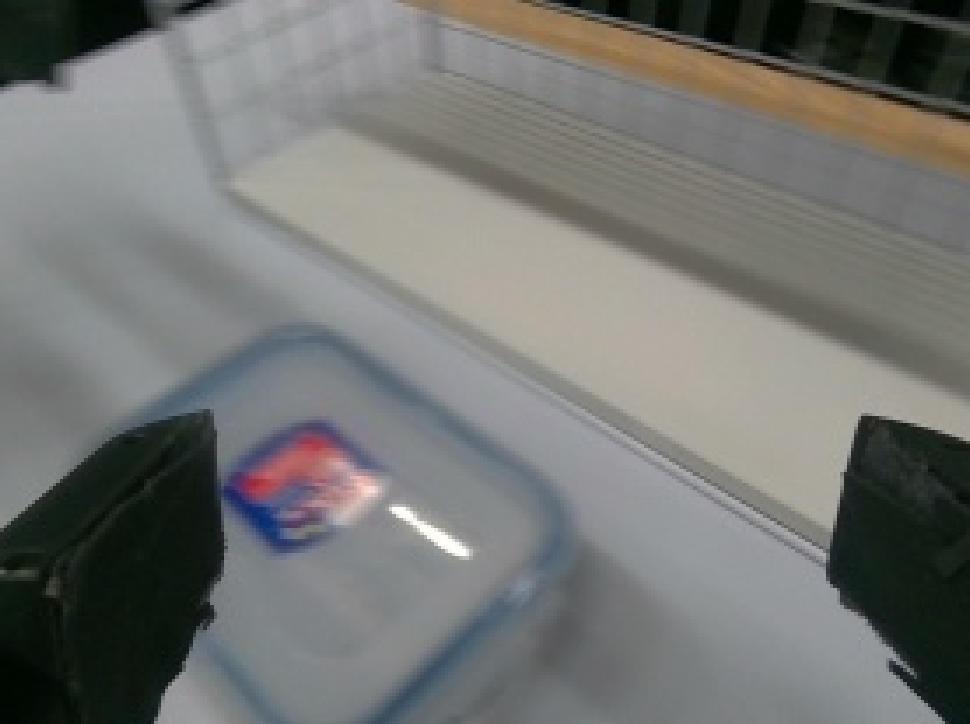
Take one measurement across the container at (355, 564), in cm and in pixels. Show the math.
Physical size ≈ 8.6 cm
Edge pixels: (208, 653), (455, 419)
Size in pixels = √((455 − 208)² + (653 − 419)²) = 340 px
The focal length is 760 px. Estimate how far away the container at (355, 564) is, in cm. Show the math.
Distance from the camera = focal length × physical size / size in pixels = 760 × 8.6 / 340 = 19.2 cm
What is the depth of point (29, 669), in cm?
6.3
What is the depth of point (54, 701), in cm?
6.3
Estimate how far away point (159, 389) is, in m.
0.301
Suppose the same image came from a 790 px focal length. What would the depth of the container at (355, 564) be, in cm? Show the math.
Distance from the camera = focal length × physical size / size in pixels = 790 × 8.6 / 340 = 20.0 cm
